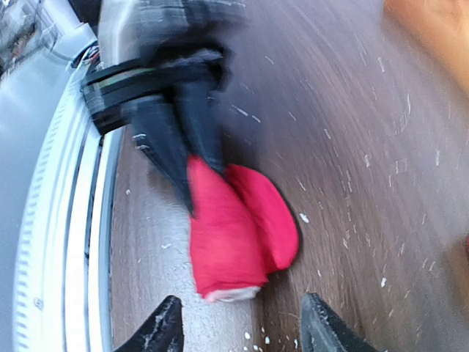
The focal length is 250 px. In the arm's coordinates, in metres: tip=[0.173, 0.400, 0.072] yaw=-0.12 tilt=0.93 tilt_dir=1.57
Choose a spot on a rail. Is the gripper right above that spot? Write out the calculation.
Rail: pixel (67, 221)
Where the gripper would land: (257, 306)
Offset right in the picture ≈ -0.181 m
Offset up in the picture ≈ 0.064 m
Picture right, in the arm's axes = (cos(yaw), sin(yaw)) = (cos(-0.12), sin(-0.12)) = (0.993, -0.120)
Picture up, in the arm's axes = (-sin(yaw), cos(yaw)) = (0.120, 0.993)
Move = offset right × picture right + offset up × picture up = -0.181 × (0.993, -0.120) + 0.064 × (0.120, 0.993) = (-0.172, 0.085) m
New position = tip + move = (0.173, 0.400) + (-0.172, 0.085) = (0.001, 0.485) m
Length of the move = √((-0.172)² + 0.085²) = 0.192 m
Lined up (within 0.02 m)? 0.192 ≥ 0.02, so no
